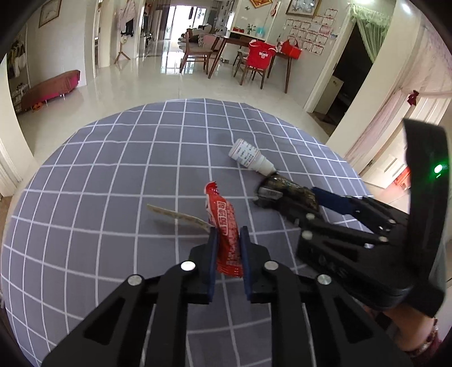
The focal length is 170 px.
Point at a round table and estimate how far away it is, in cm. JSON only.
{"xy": [113, 175], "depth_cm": 14.5}
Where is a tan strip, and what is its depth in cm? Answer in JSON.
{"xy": [181, 217], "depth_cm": 13.4}
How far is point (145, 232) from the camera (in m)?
0.122
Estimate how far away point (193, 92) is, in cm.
182.6
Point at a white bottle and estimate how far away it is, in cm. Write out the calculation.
Position in the image: (249, 157)
Edge pixels: (247, 168), (259, 150)
Apparent size = √((259 - 247)² + (168 - 150)²) = 22 px
Actual size ≈ 2.3 cm
Distance = focal length × actual size / apparent size = 170 × 2.3 / 22 = 17.8 cm
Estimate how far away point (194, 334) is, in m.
0.084
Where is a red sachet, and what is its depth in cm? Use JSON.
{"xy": [226, 226], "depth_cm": 11.3}
